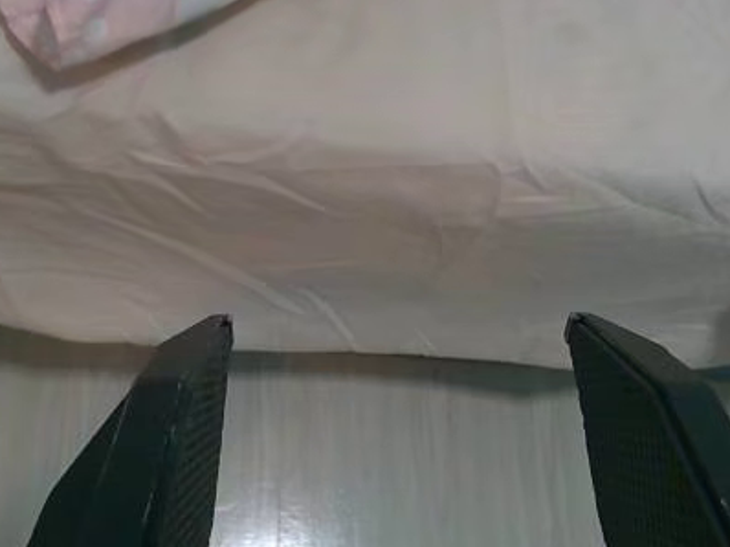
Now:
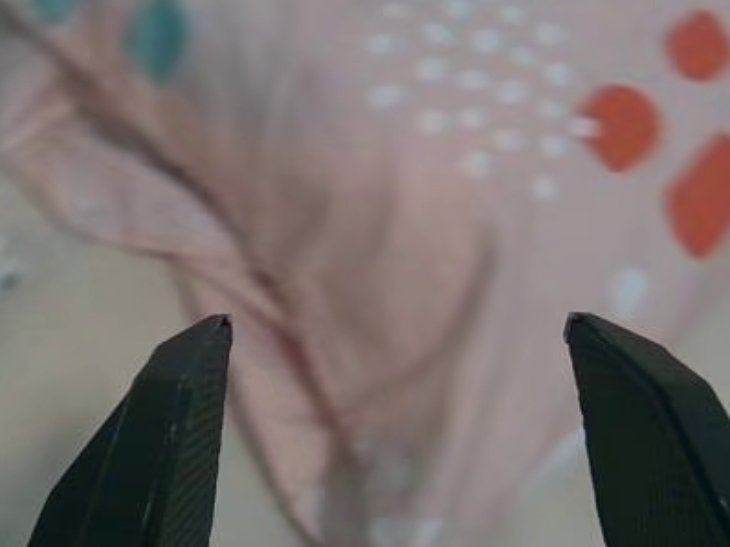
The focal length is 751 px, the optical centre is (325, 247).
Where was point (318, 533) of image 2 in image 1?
[28, 42]
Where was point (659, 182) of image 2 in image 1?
out of view
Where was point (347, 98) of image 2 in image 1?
out of view
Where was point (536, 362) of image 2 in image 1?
out of view
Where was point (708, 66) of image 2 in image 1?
out of view
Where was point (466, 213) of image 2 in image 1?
out of view
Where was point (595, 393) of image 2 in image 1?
on the gripper
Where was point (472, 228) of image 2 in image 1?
out of view
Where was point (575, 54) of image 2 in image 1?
out of view
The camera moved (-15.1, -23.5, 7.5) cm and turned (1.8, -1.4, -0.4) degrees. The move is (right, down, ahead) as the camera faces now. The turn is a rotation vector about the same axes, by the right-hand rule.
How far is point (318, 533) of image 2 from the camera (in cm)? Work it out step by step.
Same point in image 1: (28, 42)
Lens distortion: small
With the camera's turn undone = (28, 42) rotated by (-1.8, 1.4, 0.4) degrees = (53, 67)
Shift in y = 67 - 533 = -466 px
Pixels from centre = 67 - 247 = -180 px
Depth = (focal length * move down - pixels from centre * move ahead) / shift = (751 * (-23.5) - (-180) * 7.5) / (-466) = (-17648.5 - (-1350)) / (-466) = -16298.5 / (-466) = 35.0 cm
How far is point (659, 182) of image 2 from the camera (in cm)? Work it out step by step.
Same point in image 1: out of view, so can't triangulate
Estimated depth: about 35.8 cm
